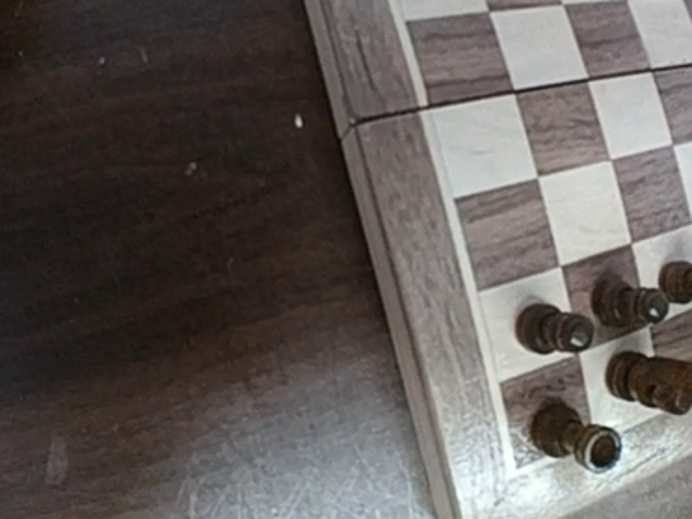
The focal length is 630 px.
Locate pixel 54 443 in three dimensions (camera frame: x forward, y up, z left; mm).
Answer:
(187, -62, 96)

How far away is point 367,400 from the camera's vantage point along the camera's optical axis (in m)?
0.21

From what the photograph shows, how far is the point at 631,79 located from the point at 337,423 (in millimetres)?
160

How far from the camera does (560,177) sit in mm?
197

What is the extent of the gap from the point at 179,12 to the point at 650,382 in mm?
198

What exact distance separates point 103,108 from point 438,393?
14.2 centimetres

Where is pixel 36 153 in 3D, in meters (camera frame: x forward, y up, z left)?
(0.191, 0.035, 0.104)

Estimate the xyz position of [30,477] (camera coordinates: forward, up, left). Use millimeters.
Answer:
(185, -74, 106)

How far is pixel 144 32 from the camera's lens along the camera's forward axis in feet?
0.65

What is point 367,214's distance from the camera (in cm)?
19.4

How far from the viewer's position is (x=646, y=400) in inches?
7.02

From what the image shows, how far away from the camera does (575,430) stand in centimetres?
17.4

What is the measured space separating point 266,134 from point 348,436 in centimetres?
10.5

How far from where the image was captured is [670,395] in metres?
0.17

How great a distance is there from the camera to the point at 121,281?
7.66 inches

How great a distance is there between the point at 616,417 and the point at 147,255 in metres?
0.17

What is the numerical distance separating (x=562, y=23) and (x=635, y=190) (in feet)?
0.21

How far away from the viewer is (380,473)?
0.21 metres
